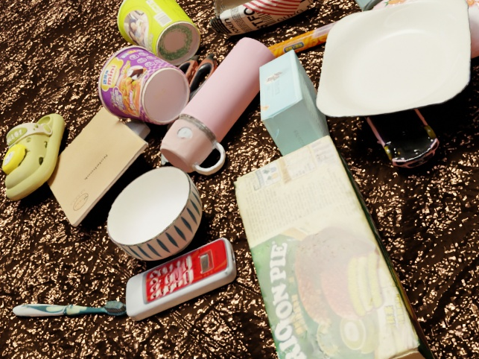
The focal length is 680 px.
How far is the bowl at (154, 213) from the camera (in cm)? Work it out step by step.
Edges: (108, 212), (202, 211)
True span across the view: about 11.2 cm
Span in the image = sqrt((202 - 108)^2 + (212 - 211)^2) = 94 px
Distance = focal length * true span / span in the image = 680 * 11.2 / 94 = 81.0 cm
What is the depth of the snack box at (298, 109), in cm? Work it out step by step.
Edges: (267, 63), (306, 144)
True span across the view: about 10.5 cm
Span in the image = sqrt((306 - 267)^2 + (144 - 63)^2) = 90 px
Distance = focal length * true span / span in the image = 680 * 10.5 / 90 = 79.3 cm
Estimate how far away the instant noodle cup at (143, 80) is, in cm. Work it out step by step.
Edges: (98, 85), (188, 85)
True span across the view: about 13.0 cm
Span in the image = 188 - 98 = 90 px
Distance = focal length * true span / span in the image = 680 * 13.0 / 90 = 98.2 cm
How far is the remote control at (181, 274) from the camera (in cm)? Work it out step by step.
Edges: (125, 304), (234, 256)
True span across the view: about 13.2 cm
Span in the image = sqrt((234 - 125)^2 + (304 - 256)^2) = 119 px
Distance = focal length * true span / span in the image = 680 * 13.2 / 119 = 75.4 cm
